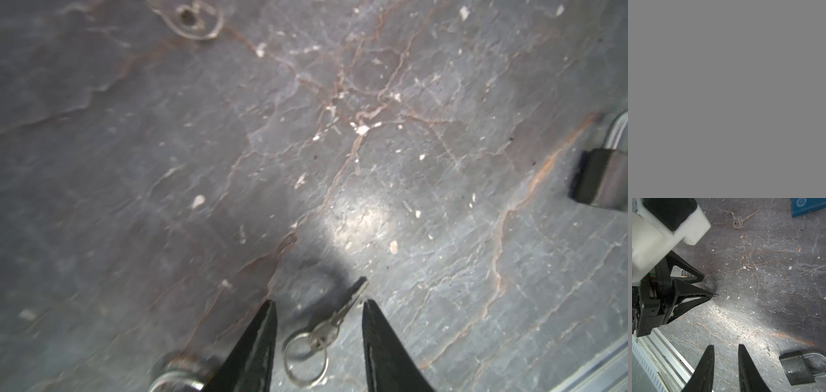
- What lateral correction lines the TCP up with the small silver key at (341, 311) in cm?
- 1.2 cm right
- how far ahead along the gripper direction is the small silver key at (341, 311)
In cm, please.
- 0.9 cm
